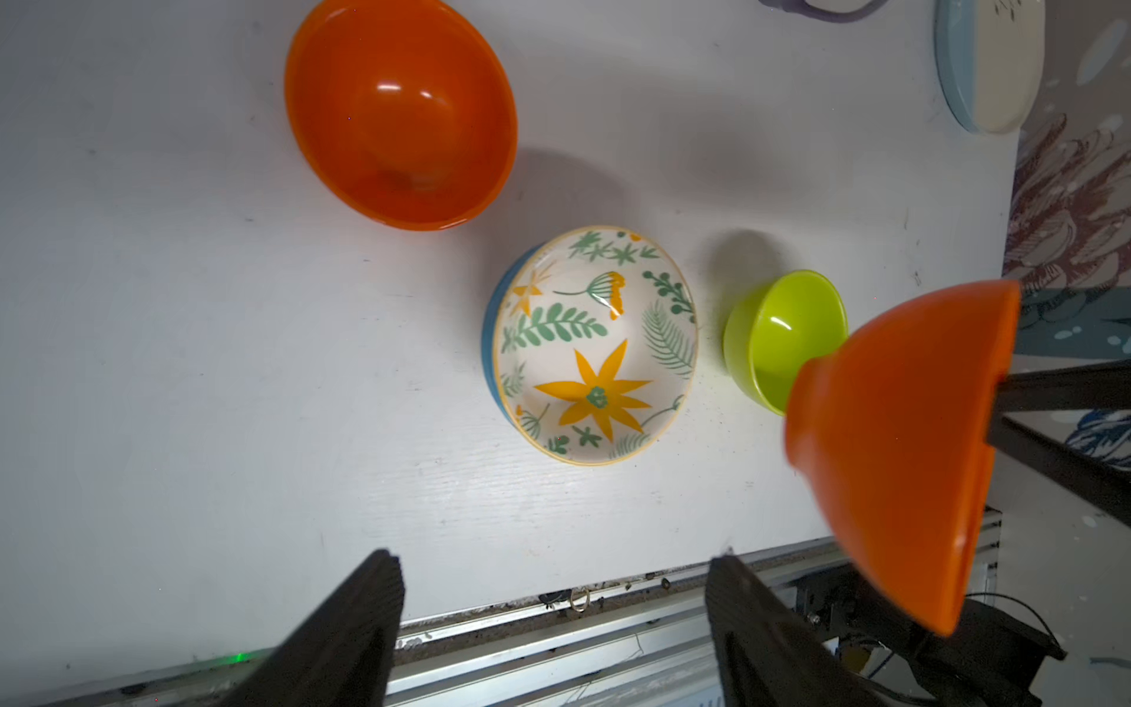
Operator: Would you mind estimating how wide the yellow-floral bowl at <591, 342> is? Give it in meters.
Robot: 0.124 m.
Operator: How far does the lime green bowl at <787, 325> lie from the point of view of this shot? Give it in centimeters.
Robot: 35.0 cm.
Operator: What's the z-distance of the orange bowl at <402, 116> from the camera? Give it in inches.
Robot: 9.5 in.
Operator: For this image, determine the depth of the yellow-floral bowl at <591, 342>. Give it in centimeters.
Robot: 25.9 cm.
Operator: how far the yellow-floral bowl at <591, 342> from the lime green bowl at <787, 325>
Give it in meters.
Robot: 0.203 m.
